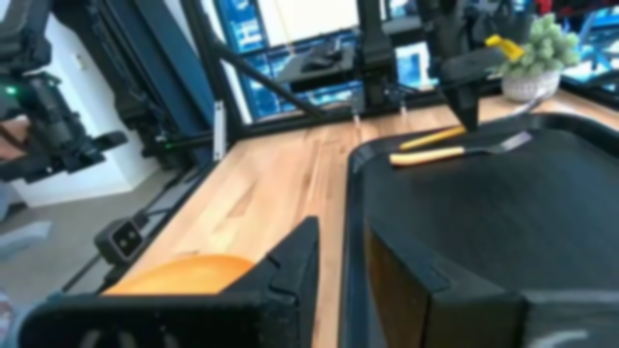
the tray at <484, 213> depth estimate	14.1in
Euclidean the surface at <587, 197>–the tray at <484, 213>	4.3in
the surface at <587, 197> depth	13.5in
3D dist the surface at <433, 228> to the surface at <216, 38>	25.3in
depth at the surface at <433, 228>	14.0in
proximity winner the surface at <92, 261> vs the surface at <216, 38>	The surface at <216, 38>
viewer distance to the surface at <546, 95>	23.5in
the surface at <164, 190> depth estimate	112.3in
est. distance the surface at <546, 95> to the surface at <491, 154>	9.8in
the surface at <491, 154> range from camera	18.5in
